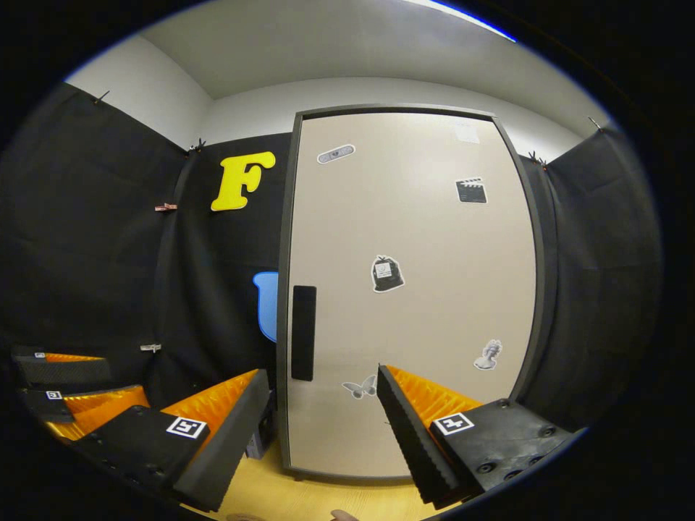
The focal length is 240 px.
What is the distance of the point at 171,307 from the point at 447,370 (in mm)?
998

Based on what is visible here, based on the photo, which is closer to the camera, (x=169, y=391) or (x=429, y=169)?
(x=429, y=169)

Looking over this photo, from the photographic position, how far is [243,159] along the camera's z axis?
0.846m

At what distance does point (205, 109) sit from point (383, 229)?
1.621 metres

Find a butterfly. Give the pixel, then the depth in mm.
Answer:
(360, 389), 267 mm

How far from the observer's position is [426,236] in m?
0.279

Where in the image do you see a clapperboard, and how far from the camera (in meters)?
(472, 190), 0.271 meters

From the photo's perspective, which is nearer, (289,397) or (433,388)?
(433,388)

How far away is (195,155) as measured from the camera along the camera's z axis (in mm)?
877

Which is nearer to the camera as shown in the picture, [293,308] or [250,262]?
[293,308]

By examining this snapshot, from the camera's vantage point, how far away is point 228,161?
0.852 meters

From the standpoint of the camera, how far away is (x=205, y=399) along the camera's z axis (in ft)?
0.265

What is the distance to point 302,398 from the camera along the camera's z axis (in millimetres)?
280

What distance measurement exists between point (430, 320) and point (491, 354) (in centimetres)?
10.6

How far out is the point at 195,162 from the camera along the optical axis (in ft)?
2.853

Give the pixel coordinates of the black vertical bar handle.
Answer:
(302, 333)

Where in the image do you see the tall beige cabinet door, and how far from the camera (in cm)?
(411,289), 27.5 cm

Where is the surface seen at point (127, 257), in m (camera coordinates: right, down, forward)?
(-0.836, -0.019, 0.591)

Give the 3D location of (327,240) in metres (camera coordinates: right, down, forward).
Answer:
(-0.026, -0.030, 0.306)

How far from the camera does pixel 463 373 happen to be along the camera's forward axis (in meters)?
0.243

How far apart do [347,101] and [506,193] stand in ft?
3.539
